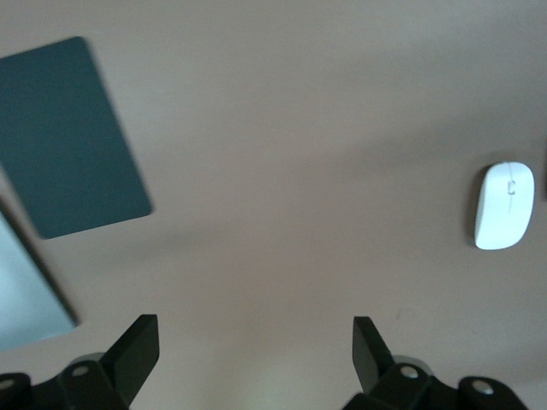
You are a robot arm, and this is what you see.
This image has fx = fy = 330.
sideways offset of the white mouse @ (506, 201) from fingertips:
11.0 in right.
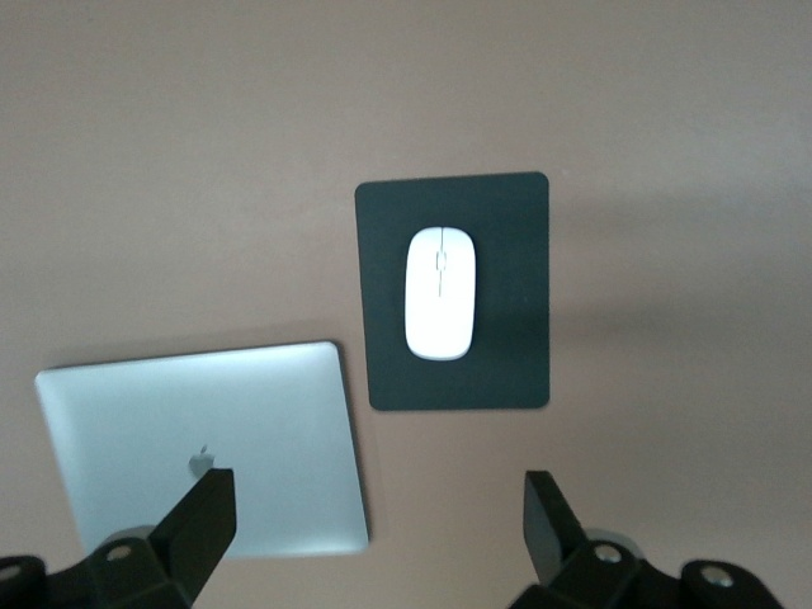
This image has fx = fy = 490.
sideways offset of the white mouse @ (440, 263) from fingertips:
1.4 in right.
